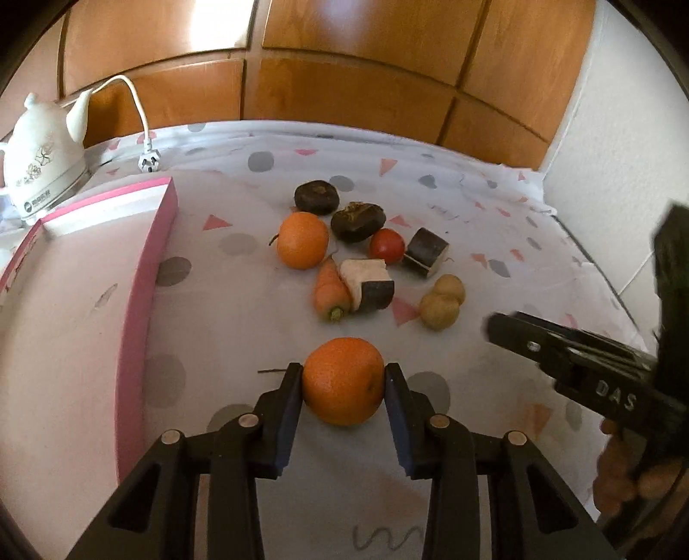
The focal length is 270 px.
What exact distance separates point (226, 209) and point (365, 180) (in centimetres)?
17.6

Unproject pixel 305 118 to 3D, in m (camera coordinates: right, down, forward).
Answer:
(-0.062, -0.313, 0.376)

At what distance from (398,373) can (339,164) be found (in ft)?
0.910

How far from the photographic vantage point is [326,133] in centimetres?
39.1

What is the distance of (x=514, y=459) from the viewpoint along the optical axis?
53 mm

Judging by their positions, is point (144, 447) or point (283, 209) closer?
point (144, 447)

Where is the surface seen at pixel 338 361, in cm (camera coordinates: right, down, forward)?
(-0.2, 2.5, 10.6)

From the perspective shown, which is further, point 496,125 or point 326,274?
point 496,125

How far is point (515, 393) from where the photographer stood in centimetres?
15.0

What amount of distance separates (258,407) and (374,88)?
497 mm

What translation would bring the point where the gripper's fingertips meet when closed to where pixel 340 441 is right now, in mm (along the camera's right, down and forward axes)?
(0, 34, -16)

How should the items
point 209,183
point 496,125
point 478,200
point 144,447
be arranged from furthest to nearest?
point 496,125 → point 478,200 → point 209,183 → point 144,447

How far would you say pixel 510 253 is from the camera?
11.15 inches

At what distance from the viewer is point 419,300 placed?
0.192 m

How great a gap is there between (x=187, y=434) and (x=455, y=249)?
27.4 centimetres

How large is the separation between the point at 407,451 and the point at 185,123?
1.655ft

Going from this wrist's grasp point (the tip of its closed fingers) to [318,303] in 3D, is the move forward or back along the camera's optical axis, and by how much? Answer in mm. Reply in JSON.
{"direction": "forward", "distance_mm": 25}

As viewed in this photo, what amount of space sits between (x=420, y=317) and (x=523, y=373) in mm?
97

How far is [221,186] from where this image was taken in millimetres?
235

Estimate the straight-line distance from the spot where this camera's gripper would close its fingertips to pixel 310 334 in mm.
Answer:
32

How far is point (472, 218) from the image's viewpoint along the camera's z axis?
318 millimetres

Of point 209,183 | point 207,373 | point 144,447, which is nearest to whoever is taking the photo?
point 144,447

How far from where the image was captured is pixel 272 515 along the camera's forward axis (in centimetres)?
8.4

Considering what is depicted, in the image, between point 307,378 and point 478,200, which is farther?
point 478,200

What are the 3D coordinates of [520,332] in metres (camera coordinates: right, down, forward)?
(0.101, 0.019, 0.124)

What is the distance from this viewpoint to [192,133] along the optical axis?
301mm

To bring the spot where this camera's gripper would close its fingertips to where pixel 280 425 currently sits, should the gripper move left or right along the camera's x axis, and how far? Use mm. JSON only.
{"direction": "left", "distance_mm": 19}
